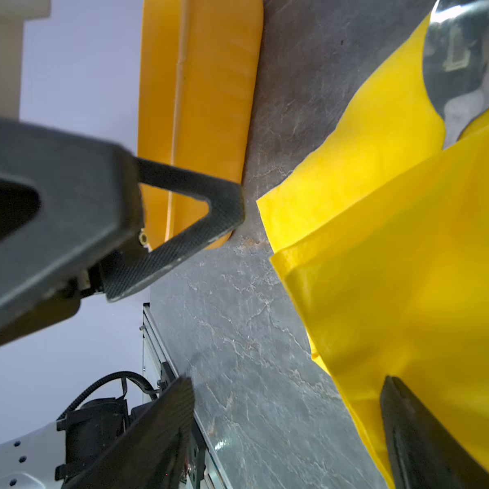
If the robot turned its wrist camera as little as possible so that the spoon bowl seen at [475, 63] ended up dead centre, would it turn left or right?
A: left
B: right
B
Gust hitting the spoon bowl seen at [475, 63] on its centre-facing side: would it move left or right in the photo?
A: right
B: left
A
